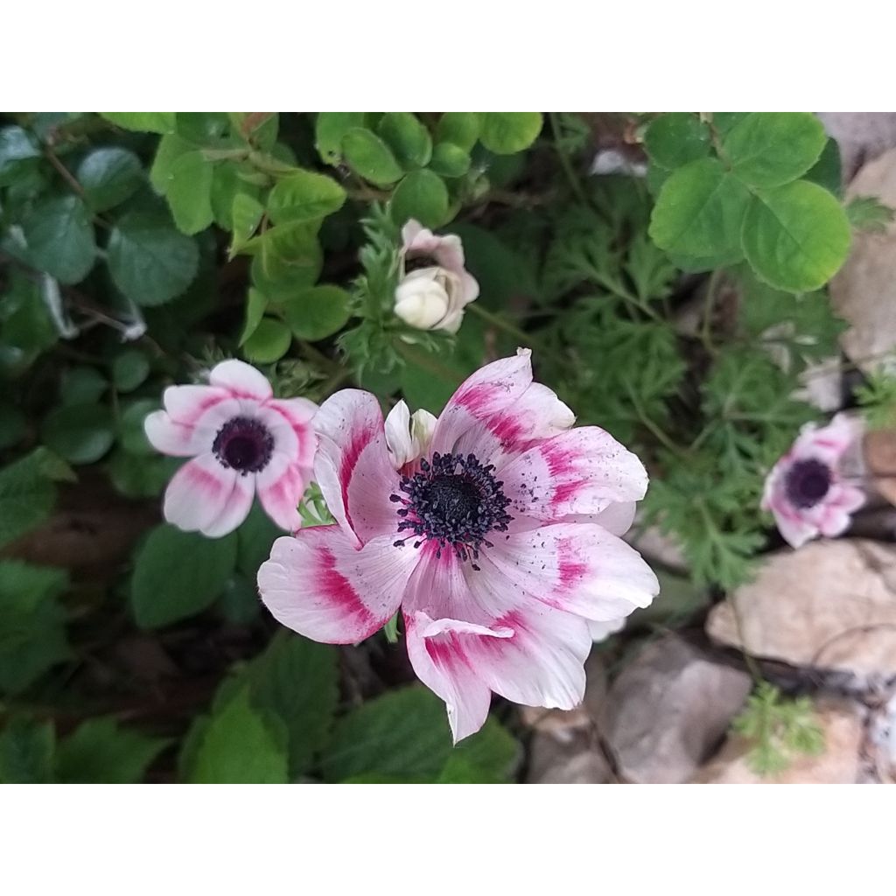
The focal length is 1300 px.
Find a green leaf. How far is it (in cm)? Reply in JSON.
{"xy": [410, 741], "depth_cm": 30.9}
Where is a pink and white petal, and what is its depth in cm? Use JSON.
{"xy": [577, 569], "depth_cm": 22.6}
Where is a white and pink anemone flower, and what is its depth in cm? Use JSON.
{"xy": [468, 540], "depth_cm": 24.0}
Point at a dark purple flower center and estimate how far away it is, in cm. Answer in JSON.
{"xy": [451, 505], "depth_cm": 23.5}
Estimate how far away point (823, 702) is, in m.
0.340
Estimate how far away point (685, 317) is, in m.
0.347
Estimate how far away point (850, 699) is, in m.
0.339
